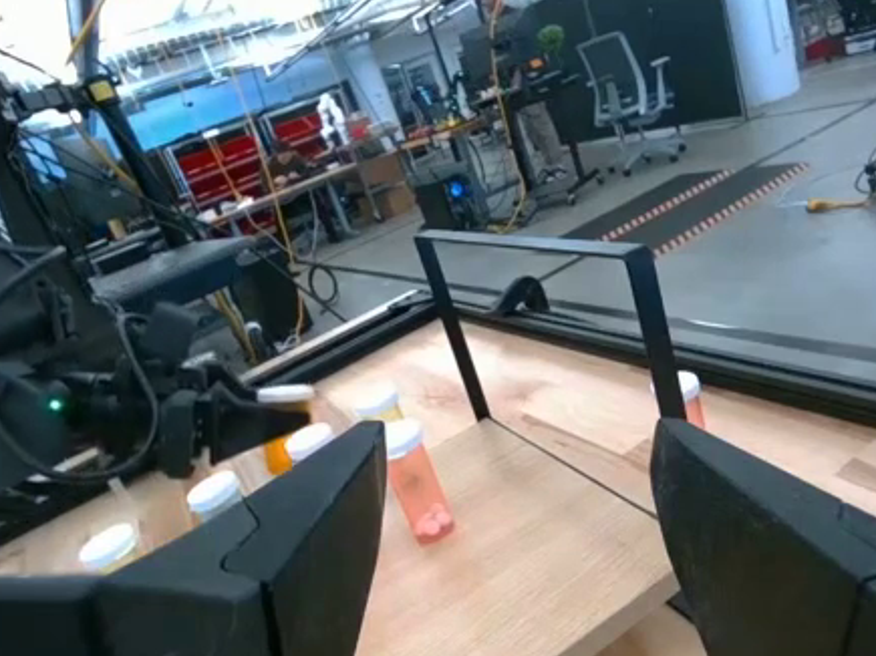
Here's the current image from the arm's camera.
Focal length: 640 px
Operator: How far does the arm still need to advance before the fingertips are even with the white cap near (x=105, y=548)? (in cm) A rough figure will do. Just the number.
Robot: 19
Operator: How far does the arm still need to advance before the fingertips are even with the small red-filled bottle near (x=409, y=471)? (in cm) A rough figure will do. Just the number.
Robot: 20
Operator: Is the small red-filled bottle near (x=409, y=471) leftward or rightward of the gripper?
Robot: left
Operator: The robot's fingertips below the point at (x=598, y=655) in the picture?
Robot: no
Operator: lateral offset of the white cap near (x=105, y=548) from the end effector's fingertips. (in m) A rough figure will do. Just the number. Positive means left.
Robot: 0.20
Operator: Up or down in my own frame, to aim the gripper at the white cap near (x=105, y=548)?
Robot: down
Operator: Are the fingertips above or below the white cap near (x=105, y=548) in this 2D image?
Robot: above
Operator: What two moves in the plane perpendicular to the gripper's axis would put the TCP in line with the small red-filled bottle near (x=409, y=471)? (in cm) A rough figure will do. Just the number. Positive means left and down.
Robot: (3, 13)
